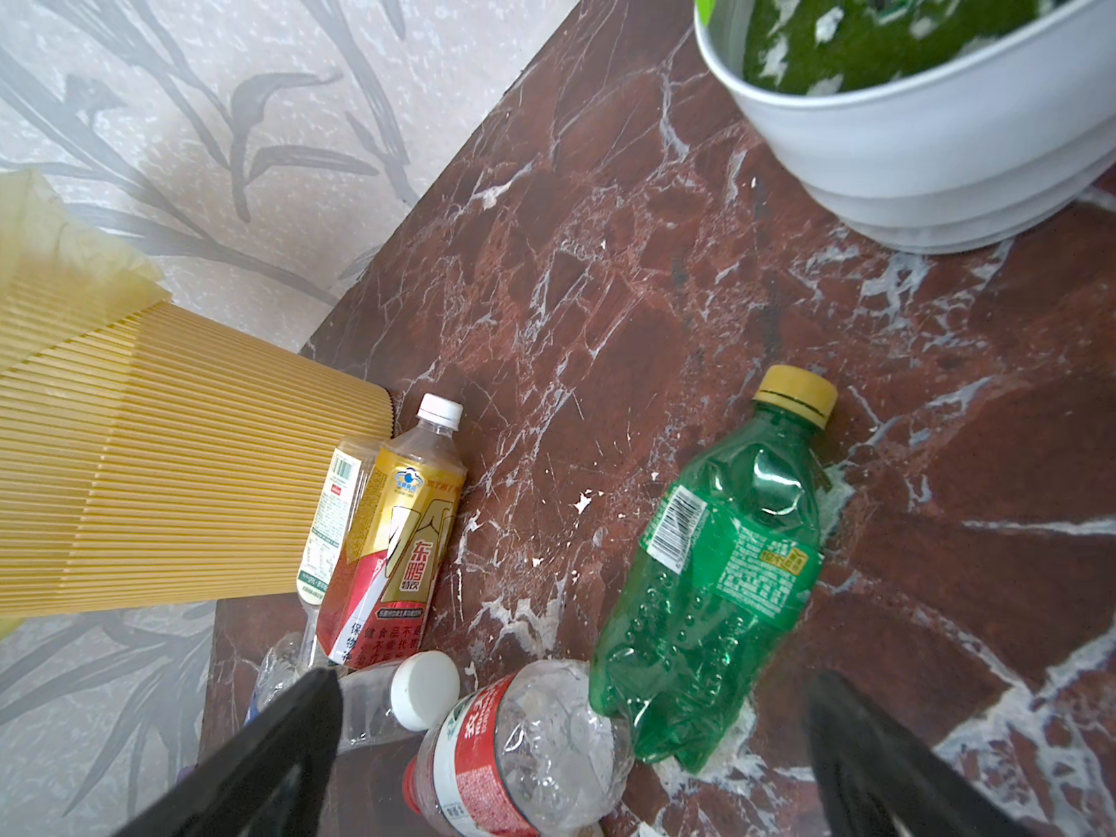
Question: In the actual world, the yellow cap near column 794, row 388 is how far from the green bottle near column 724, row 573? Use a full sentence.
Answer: The green bottle near column 724, row 573 lies at a distance from the yellow cap near column 794, row 388 of about 7.7 centimetres.

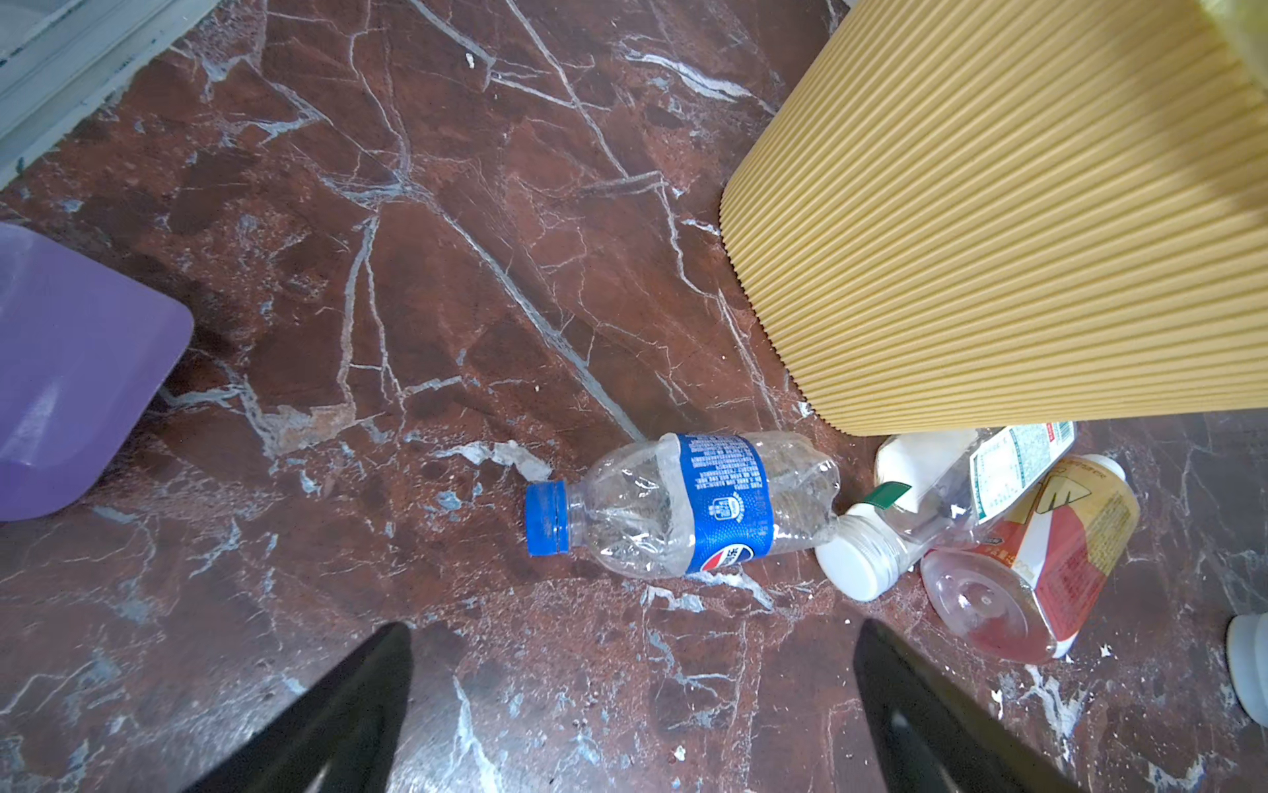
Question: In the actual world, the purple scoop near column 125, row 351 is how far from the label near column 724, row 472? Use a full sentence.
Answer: The label near column 724, row 472 lies at a distance from the purple scoop near column 125, row 351 of about 23.6 centimetres.

